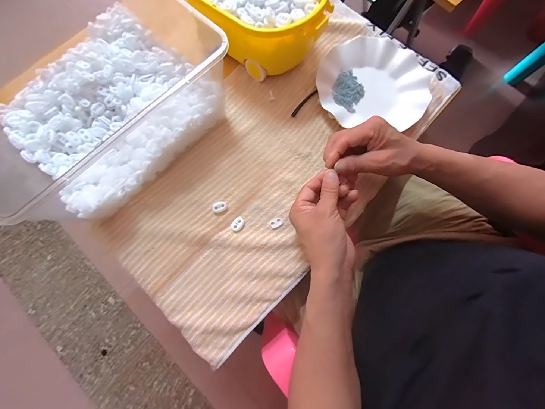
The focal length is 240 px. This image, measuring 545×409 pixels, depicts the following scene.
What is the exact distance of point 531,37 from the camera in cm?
128.0

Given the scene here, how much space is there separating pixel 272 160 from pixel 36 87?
373 millimetres

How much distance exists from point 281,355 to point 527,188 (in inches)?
15.07

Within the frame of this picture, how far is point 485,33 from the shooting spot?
4.308ft

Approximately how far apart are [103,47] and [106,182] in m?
0.222

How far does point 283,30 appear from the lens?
33.2 cm

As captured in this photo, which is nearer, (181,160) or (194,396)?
(181,160)

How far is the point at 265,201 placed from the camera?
0.380 meters

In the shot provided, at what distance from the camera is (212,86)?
1.156ft

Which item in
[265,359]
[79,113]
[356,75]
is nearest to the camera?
[265,359]

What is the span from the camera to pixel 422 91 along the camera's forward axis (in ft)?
1.335

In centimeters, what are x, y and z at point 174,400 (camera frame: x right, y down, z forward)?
(-29.8, 59.6, 74.5)

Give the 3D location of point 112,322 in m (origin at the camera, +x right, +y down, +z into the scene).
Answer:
(-0.526, 0.390, 0.807)

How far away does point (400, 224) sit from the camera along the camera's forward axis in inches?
17.38

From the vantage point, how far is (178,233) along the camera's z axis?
36.6cm

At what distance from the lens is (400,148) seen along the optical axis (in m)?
0.300

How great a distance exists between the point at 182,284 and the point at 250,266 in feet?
0.327

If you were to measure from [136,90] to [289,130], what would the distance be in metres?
0.247

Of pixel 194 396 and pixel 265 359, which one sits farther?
pixel 194 396

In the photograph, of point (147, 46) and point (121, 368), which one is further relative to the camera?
point (121, 368)

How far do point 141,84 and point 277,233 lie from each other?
312 mm

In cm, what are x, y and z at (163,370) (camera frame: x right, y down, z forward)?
(-34.5, 52.6, 77.7)

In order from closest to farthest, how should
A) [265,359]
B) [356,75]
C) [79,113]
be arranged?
[265,359]
[79,113]
[356,75]
